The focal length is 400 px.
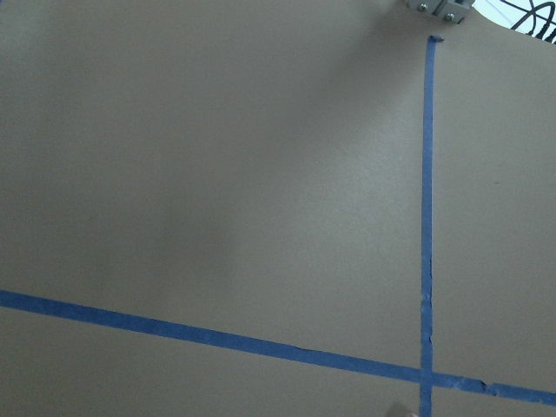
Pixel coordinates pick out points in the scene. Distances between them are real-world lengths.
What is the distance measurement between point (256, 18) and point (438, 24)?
20.4 centimetres

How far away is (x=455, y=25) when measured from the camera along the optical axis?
1.472ft

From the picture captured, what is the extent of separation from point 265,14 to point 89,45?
165 millimetres

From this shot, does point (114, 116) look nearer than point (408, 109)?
Yes

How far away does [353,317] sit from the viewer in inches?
11.99

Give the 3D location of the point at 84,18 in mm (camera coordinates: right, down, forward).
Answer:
(-167, -166, 347)

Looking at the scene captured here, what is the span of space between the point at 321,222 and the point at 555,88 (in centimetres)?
33.6

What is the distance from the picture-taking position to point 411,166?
0.368m

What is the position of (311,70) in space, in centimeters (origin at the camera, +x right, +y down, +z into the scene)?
(3.1, -13.3, 38.2)

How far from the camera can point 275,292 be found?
0.977 feet

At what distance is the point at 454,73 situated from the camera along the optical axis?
0.423 meters

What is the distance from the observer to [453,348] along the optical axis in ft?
1.031

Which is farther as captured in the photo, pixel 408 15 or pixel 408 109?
pixel 408 15

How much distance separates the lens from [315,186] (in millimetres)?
339

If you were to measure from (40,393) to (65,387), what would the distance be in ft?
0.047

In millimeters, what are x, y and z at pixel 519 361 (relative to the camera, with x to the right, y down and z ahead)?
(193, 121, 322)

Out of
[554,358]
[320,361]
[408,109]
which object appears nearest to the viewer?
[320,361]

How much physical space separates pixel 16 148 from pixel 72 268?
0.102 meters

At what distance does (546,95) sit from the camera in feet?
1.454

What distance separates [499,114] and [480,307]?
0.208 metres

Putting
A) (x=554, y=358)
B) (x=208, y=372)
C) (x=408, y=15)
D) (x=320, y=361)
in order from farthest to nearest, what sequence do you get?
1. (x=408, y=15)
2. (x=554, y=358)
3. (x=320, y=361)
4. (x=208, y=372)

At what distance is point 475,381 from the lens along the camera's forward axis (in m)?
0.308

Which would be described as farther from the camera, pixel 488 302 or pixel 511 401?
pixel 488 302
